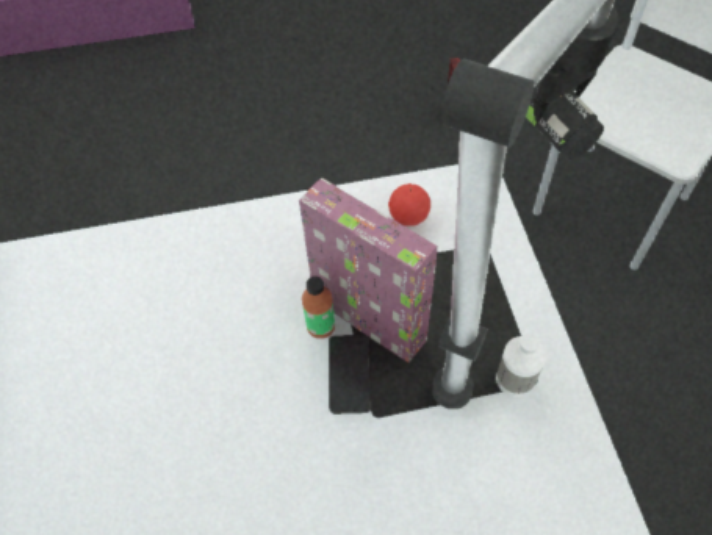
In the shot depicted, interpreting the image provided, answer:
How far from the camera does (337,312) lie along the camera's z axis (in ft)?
4.227

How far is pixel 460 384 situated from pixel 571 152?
1.308 feet

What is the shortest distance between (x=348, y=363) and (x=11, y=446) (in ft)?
1.891

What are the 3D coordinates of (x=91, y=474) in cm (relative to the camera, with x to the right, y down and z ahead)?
(-43.0, 33.8, 114.7)

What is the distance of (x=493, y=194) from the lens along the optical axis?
65.2 cm

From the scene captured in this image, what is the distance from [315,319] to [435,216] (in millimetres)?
364

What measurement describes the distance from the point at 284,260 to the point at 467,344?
0.485m

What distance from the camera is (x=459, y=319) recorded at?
3.061 feet

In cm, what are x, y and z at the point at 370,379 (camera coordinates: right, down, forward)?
(2.5, 19.4, 121.7)

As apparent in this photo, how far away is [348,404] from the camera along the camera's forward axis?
1.191 m

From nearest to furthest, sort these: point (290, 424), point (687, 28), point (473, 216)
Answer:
1. point (473, 216)
2. point (290, 424)
3. point (687, 28)

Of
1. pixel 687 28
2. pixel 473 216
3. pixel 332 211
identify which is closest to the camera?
pixel 473 216

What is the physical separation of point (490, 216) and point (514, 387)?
1.828 ft

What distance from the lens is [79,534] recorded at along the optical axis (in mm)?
1094

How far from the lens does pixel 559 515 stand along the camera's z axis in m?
1.085

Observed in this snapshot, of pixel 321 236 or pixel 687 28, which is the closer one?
pixel 321 236

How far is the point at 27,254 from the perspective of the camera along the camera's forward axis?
4.601 ft

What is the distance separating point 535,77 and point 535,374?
25.56 inches

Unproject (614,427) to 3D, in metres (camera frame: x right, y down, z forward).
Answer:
(0.759, 0.471, 2.037)

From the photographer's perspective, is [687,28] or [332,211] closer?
[332,211]

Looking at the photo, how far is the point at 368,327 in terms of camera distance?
4.090 ft

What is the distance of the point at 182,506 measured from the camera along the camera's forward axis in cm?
111.3

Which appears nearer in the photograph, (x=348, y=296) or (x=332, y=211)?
(x=332, y=211)
